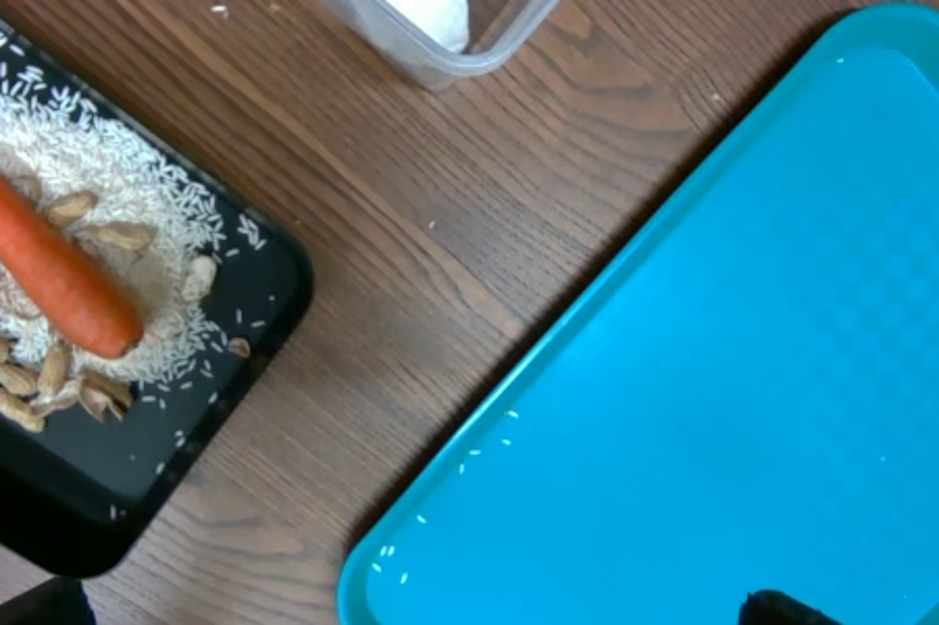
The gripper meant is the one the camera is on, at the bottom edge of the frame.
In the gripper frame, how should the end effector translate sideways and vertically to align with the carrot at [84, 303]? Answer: left: 13.7 cm; down: 2.3 cm
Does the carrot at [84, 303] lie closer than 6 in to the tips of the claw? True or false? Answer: false
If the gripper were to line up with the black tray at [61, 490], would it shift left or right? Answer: left
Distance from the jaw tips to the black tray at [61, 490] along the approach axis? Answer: about 19.9 cm
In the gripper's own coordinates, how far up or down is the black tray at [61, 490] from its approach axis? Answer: down: 12.2 cm
